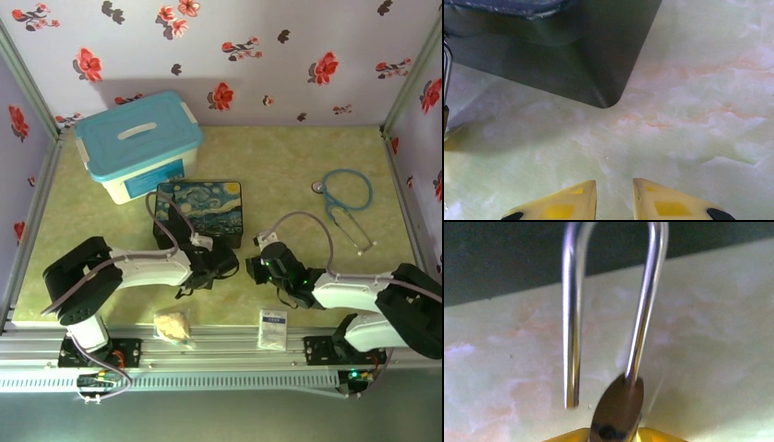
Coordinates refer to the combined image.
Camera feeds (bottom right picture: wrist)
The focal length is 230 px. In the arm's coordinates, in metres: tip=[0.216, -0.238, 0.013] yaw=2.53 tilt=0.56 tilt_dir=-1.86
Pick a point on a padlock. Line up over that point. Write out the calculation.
Padlock: at (615, 427)
Spot straight below the gripper: (614, 425)
Error right in the image ≈ 0.005 m
Error up in the image ≈ 0.006 m
Image right, in the arm's axes = (cos(yaw), sin(yaw)) = (cos(2.53), sin(2.53)) = (-0.819, 0.574)
Image up, in the arm's axes = (-sin(yaw), cos(yaw)) = (-0.574, -0.819)
Move = error right × image right + error up × image up = 0.005 × (-0.819, 0.574) + 0.006 × (-0.574, -0.819) = (-0.008, -0.002) m
New position = tip + move = (0.216, -0.238) + (-0.008, -0.002) = (0.208, -0.240) m
Distance to move = √((-0.008)² + (-0.002)²) = 0.008 m
Lined up already (within 0.02 m)? 0.008 < 0.02, so yes
